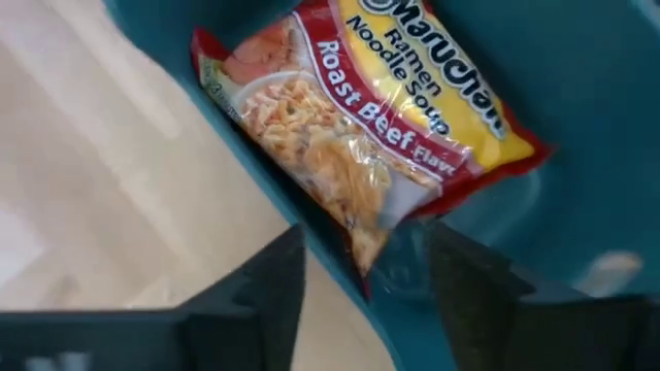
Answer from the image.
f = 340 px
Straight-line distance, point [149, 35] to the dark red Maruchan packet at [382, 113]: 9 centimeters.
The camera is separated from point [550, 250] by 16 centimeters.
The estimated distance from point [363, 54] to point [631, 191] is 13 centimeters.
A straight line from point [14, 256] to point [484, 316] would be 22 centimeters long.
Ranking point [484, 316] and the dark red Maruchan packet at [382, 113] by depth, the farther comes out as the dark red Maruchan packet at [382, 113].
